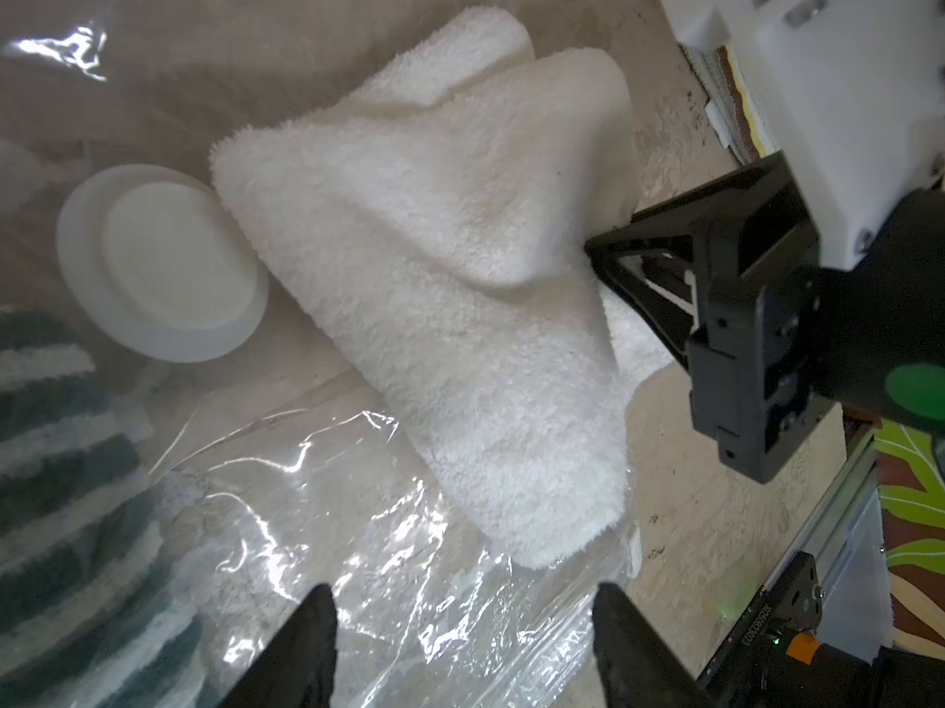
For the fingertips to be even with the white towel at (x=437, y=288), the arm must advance 8.1 cm.
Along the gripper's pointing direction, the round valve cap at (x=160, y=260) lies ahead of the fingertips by 5.6 cm.
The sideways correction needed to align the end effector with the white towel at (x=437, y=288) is 1.1 cm to the left.
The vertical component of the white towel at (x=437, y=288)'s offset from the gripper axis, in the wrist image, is 3.7 cm up.
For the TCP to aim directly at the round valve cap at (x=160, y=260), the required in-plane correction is 8.3 cm to the left and 5.3 cm up.
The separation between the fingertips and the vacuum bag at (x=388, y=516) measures 10.3 cm.
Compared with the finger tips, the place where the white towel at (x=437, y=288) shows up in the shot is higher.
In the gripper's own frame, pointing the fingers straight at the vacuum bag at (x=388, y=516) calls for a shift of 3.5 cm to the left and 5.6 cm down.
